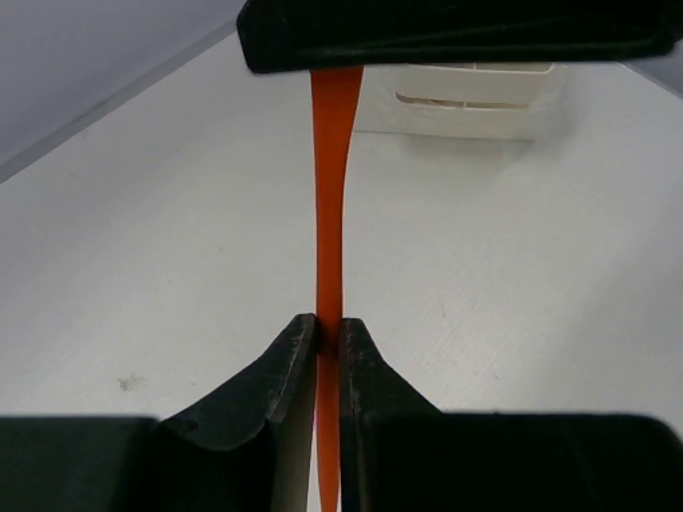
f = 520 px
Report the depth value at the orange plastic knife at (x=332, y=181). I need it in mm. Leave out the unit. 136
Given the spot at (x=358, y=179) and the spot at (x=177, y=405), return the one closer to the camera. spot at (x=177, y=405)
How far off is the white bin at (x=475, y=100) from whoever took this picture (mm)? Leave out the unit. 447
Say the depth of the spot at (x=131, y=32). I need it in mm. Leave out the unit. 569
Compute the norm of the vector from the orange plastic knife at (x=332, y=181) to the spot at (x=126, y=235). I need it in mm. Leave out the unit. 411
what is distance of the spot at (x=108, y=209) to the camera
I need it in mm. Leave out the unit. 509
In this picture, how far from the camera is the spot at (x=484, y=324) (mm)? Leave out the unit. 453
